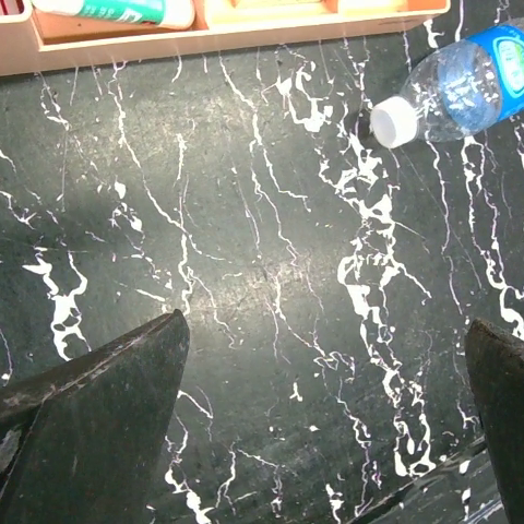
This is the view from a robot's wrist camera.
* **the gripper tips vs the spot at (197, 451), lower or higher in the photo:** Higher.
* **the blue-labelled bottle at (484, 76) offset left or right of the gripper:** Right by 0.102 metres.
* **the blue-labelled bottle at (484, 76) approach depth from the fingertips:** 0.212 metres.
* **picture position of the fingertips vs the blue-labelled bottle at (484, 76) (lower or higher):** Lower.
